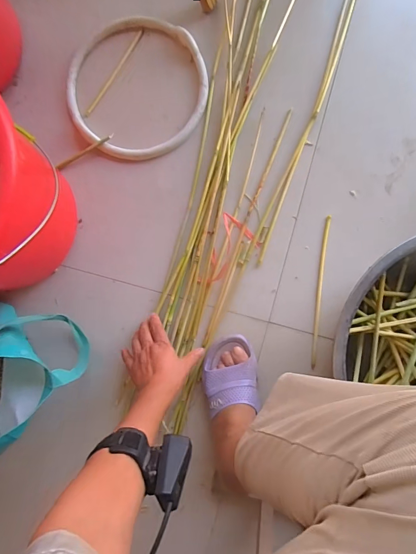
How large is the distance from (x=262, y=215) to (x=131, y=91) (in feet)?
1.124

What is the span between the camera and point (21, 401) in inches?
21.08

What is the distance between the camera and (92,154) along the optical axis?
2.176 feet

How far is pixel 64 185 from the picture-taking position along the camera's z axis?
62.2 cm

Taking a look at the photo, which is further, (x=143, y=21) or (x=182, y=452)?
(x=143, y=21)

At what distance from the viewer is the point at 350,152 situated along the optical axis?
2.095 ft

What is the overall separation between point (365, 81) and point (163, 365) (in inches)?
23.89

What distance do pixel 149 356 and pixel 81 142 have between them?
1.373 ft

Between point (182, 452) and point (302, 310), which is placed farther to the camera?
point (302, 310)

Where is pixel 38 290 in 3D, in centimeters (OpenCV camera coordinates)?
(-31.1, 2.6, 65.2)

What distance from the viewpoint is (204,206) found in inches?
25.00

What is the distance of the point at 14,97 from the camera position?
672 millimetres

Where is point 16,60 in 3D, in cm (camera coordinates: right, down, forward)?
(-36.5, -41.3, 67.5)

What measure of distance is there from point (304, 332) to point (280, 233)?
183 mm

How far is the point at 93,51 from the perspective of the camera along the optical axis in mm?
678

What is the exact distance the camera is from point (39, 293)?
651 millimetres

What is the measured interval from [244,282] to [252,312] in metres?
0.055

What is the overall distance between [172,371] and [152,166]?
37.5cm

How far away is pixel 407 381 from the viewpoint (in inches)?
21.61

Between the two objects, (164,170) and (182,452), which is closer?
(182,452)

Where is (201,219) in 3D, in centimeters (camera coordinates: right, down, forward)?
(-1.2, -10.4, 63.4)
